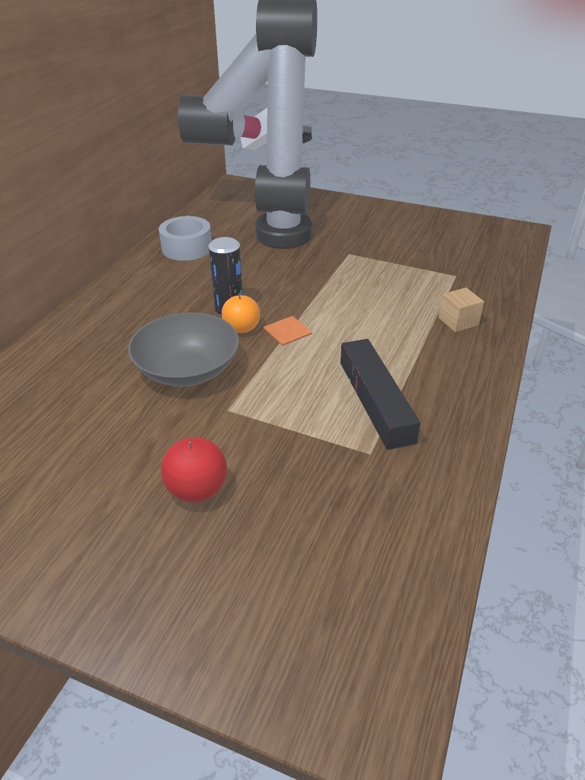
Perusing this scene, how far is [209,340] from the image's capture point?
1.04 m

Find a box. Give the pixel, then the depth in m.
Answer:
(379, 394), 0.897 m

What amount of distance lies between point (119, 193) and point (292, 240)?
0.36m

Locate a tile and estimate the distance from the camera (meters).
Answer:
(287, 330), 1.086 meters

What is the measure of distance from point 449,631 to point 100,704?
3.674 feet

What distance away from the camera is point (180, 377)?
916mm

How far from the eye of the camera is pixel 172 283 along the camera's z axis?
1215 mm

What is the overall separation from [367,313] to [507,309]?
0.840ft

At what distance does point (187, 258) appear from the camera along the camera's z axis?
50.44 inches

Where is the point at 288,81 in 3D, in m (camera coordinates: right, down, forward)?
(-0.008, -0.579, 1.180)

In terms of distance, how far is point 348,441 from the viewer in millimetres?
886

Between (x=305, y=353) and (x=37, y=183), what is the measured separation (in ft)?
1.72

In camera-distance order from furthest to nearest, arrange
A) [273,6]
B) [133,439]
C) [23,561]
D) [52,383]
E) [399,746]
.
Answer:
[273,6]
[52,383]
[133,439]
[23,561]
[399,746]

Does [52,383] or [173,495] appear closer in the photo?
[173,495]

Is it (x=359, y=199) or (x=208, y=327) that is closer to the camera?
(x=208, y=327)

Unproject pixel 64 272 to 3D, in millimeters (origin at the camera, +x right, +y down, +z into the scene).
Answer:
(-418, -216, 1149)

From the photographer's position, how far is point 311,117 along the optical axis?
186.91 inches

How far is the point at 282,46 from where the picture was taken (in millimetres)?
1155

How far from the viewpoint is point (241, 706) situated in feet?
2.00
